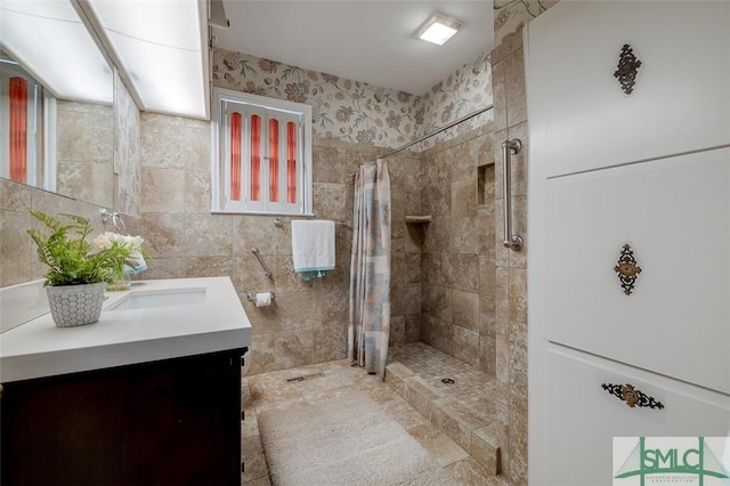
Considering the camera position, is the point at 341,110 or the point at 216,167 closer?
the point at 216,167

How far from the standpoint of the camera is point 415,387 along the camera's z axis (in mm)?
2027

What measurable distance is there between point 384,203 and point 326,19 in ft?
4.46

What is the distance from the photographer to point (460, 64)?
264 centimetres

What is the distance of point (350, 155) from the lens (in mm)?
2807

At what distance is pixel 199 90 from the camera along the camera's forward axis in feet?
6.14

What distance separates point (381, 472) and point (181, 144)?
2490mm

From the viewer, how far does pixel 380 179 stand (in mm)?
2430

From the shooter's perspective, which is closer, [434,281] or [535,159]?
[535,159]

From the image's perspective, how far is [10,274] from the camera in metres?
0.77

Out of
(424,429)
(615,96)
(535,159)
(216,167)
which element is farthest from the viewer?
(216,167)

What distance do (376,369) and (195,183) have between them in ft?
6.75

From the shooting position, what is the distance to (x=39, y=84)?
3.04ft

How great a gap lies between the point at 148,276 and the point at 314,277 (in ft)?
3.99

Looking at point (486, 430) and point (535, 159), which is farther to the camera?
point (486, 430)

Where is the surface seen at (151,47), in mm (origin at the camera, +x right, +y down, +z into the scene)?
(-1038, -950, 1442)

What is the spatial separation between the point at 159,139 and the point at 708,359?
9.73ft

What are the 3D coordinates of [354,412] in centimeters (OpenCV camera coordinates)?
(-7, 110, 193)

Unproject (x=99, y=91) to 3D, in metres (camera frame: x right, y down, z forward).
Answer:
(-1.22, -0.70, 1.37)

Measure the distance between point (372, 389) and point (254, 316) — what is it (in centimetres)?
111

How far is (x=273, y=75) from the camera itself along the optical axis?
256 centimetres

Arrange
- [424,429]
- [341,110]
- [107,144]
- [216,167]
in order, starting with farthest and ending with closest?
[341,110] → [216,167] → [424,429] → [107,144]

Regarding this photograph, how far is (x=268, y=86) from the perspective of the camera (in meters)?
2.54
